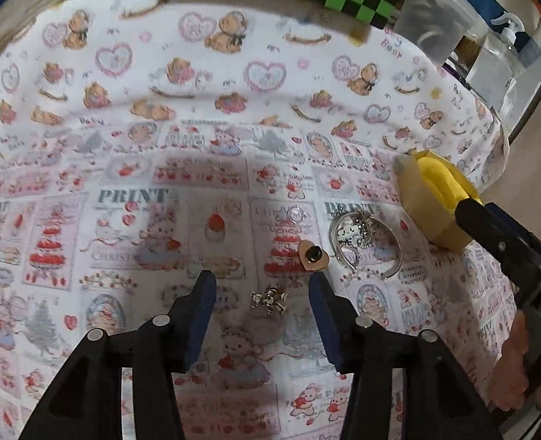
1. Is pixel (214, 199) nearer to the point the photo was taken from than the printed cloth seen at (110, 228)?
No
2. Which is farther out, pixel (378, 112) or pixel (146, 257)?
pixel (378, 112)
3. What is the true 3D distance from the printed cloth seen at (110, 228) to pixel (214, 199) (centimetres)?
7.6
